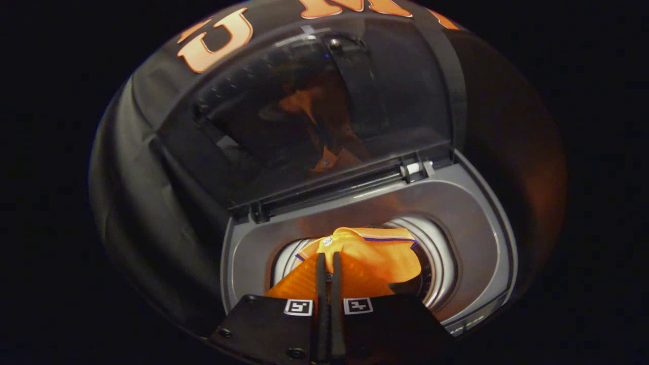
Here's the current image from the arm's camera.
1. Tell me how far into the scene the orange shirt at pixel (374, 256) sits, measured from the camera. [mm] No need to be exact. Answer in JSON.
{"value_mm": 125}
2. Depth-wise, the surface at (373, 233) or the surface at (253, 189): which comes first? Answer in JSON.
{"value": "surface at (373, 233)"}
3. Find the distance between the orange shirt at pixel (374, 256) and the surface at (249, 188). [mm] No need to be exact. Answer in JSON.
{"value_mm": 251}
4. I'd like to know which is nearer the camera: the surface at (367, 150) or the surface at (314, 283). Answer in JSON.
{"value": "surface at (314, 283)"}
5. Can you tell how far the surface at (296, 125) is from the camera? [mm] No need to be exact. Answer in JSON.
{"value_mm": 211}
